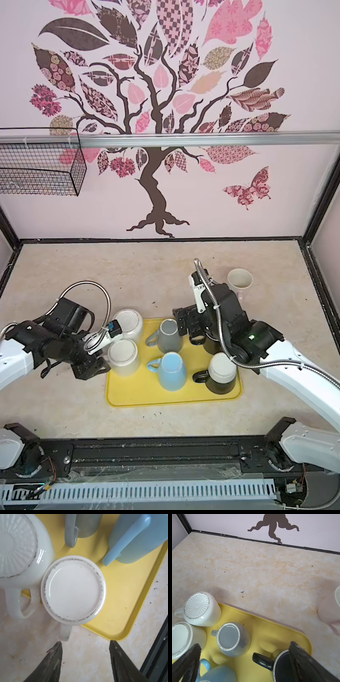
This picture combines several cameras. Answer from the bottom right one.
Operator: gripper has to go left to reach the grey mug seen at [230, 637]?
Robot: Yes.
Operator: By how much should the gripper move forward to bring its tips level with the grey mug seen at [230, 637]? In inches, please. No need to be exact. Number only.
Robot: 3
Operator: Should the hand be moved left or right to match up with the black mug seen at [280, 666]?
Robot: right
